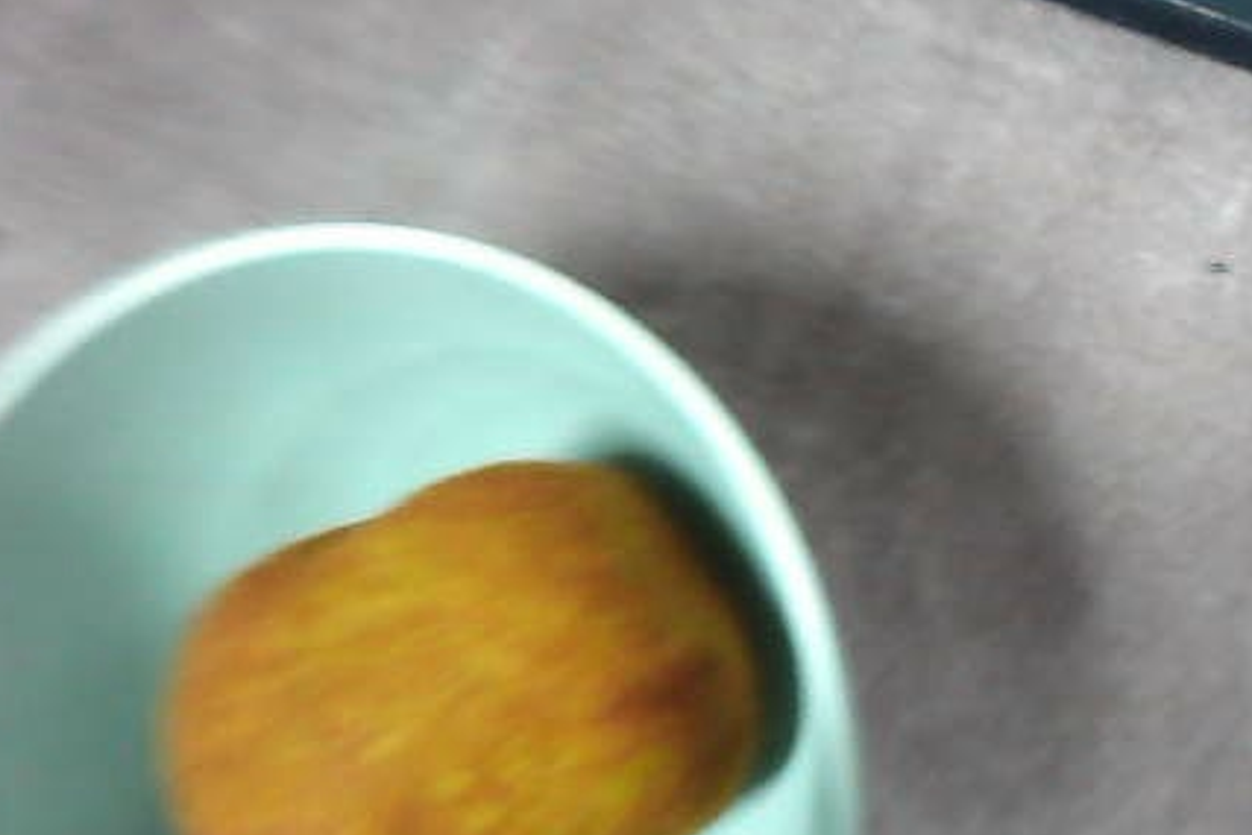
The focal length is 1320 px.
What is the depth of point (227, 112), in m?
0.21
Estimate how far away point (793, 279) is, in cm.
18.5
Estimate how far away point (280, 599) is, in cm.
15.2
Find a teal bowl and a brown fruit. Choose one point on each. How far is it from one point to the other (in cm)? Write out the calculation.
Teal bowl: at (4, 777), depth ~ 15.7 cm
Brown fruit: at (461, 704), depth ~ 14.2 cm
Difference across the image ~ 5.8 cm
Depth difference = 15.7 - 14.2 = 1.5 cm
Distance = sqrt(difference across the image**2 + depth difference**2) = sqrt(5.8**2 + 1.5**2) = 6.0 cm
